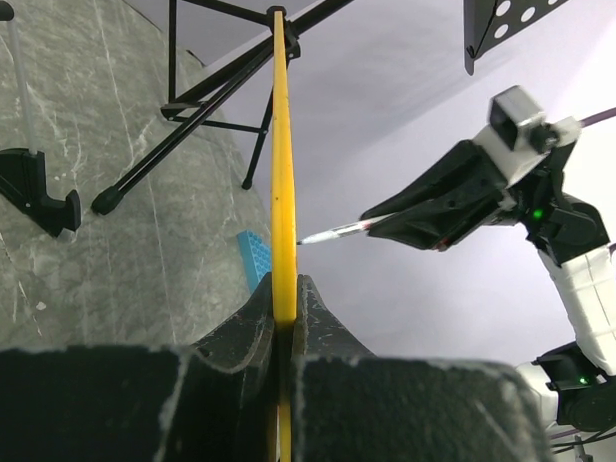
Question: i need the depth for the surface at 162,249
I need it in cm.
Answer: ~43.5 cm

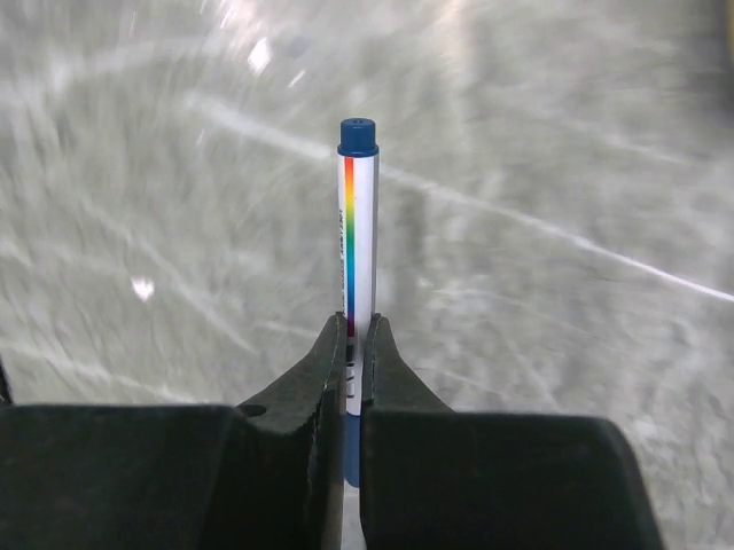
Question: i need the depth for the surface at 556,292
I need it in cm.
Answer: ~18.9 cm

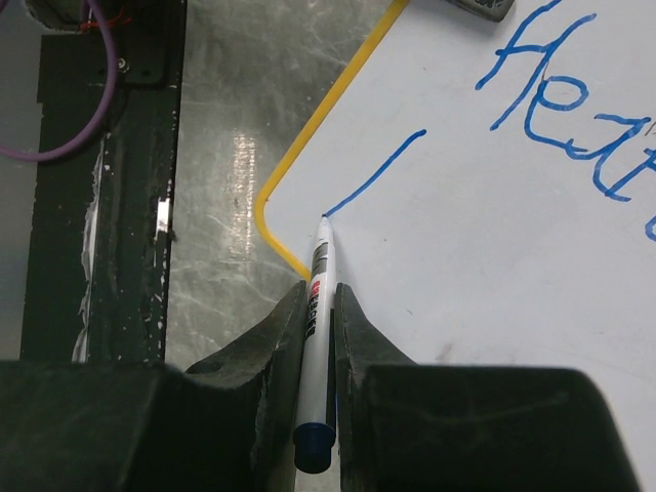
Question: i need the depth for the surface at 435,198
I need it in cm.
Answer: ~19.6 cm

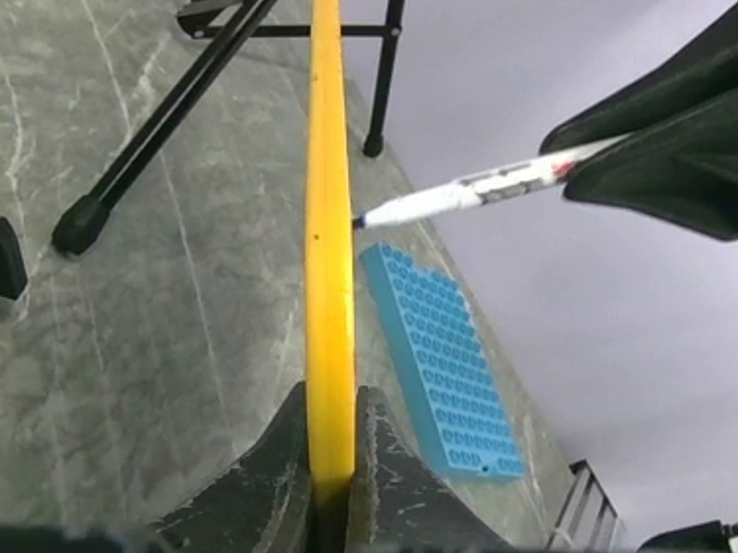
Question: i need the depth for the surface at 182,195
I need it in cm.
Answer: ~46.4 cm

